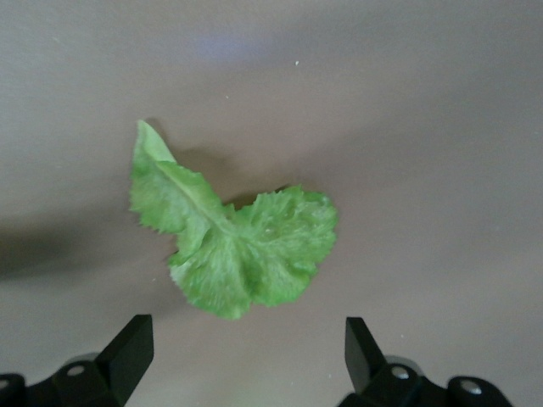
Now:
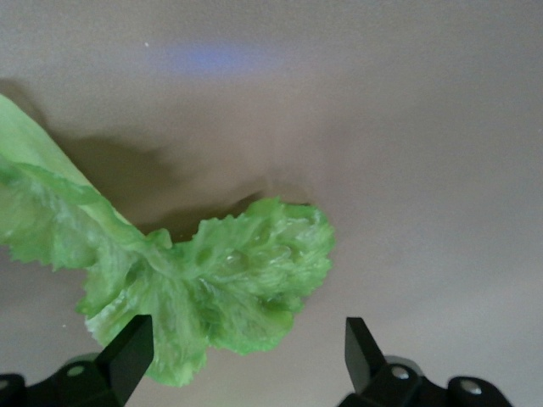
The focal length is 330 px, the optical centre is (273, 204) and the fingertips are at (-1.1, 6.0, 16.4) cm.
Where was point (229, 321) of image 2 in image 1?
[266, 276]
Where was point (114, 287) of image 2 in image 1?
[195, 244]
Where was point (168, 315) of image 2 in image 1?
[227, 266]
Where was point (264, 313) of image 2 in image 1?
[290, 272]
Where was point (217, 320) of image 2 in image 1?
[257, 278]
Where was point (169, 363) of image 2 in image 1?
[227, 301]
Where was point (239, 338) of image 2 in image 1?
[273, 289]
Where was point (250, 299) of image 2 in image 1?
[280, 261]
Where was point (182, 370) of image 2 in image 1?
[235, 308]
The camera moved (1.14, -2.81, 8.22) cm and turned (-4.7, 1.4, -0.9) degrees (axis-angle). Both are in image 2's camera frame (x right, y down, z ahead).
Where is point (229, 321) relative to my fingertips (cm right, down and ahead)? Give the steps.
Same point in image 1: (266, 276)
Lens distortion: small
Corrected for the turn = (266, 276) rotated by (4.7, -1.4, 0.9) degrees = (257, 248)
Disparity in y = 248 - 321 = -73 px
Pixels from centre = 248 - 204 = 44 px
Depth = (focal length * move down - pixels from centre * move ahead) / disparity = (330 * (-2.81) - 44 * 8.22) / (-73) = (-927.3 - 361.68) / (-73) = -1288.98 / (-73) = 17.7 cm
Right of the camera = (x - centre x) * depth / focal length = (229 - 273) * 17.7 / 330 = -2.4 cm
Down from the camera = (y - centre y) * depth / focal length = (321 - 204) * 17.7 / 330 = 6.3 cm
From the fingertips = (right, down, depth) - fingertips = (-2.4, 6.3, 17.7) - (-1.1, 6.0, 16.4) = (-1.3, 0.3, 1.3) cm
Between the fingers? maybe
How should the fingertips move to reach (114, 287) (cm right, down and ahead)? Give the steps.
Same point in image 1: (195, 244)
Lens distortion: small
Corrected for the turn = (195, 244) rotated by (4.7, -1.4, 0.9) degrees = (187, 216)
Disparity in x = 187 - 114 = 73 px
Pixels from centre = 187 - 273 = -86 px
Depth = (focal length * move right - pixels from centre * move ahead) / disparity = (330 * 1.14 - (-86) * 8.22) / 73 = (376.2 - (-706.92)) / 73 = 1083.12 / 73 = 14.8 cm
Right of the camera = (x - centre x) * depth / focal length = (114 - 273) * 14.8 / 330 = -7.1 cm
Down from the camera = (y - centre y) * depth / focal length = (287 - 204) * 14.8 / 330 = 3.7 cm
From the fingertips = (right, down, depth) - fingertips = (-7.1, 3.7, 14.8) - (-1.1, 6.0, 16.4) = (-6.0, -2.3, -1.6) cm
Between the fingers? no
